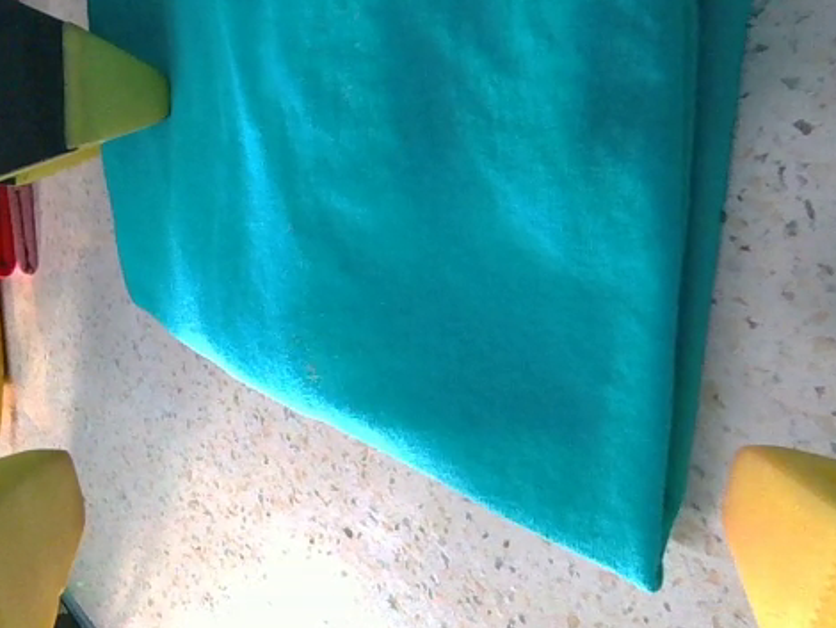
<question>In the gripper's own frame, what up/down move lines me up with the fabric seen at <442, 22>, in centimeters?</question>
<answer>Move 4.6 centimeters up.</answer>
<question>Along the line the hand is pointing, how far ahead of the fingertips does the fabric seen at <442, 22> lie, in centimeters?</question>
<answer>8.3 centimeters from the fingertips.</answer>
